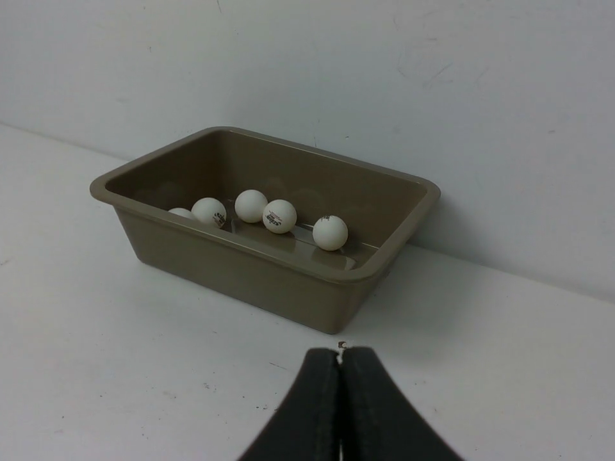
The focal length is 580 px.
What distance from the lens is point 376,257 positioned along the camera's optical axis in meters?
0.493

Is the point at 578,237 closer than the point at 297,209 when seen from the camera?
Yes

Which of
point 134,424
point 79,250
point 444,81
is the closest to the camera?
point 134,424

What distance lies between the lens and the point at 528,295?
0.614m

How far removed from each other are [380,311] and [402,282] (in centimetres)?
5.9

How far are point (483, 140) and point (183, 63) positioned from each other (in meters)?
0.384

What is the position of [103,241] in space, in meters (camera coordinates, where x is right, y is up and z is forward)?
(-0.229, -0.012, 0.661)

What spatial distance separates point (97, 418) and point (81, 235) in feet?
0.910

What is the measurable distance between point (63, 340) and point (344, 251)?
0.307m

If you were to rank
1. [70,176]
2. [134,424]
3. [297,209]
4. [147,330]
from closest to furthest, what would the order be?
[134,424] → [147,330] → [297,209] → [70,176]

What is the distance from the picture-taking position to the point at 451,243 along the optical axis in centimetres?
67.6

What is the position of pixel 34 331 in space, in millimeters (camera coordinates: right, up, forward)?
(-243, -90, 526)

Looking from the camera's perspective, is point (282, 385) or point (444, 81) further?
point (444, 81)

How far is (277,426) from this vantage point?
85mm

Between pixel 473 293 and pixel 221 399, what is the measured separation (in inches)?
11.59

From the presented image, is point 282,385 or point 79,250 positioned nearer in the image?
point 282,385

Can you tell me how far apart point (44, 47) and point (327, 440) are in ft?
2.897

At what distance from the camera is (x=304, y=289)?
0.508m

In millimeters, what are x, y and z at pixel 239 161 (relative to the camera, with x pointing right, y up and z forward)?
(-85, 86, 732)

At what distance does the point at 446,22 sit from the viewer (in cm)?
57.3

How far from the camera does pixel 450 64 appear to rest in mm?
588

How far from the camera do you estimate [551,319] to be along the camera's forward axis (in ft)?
1.909

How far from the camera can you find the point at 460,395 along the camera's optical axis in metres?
0.484
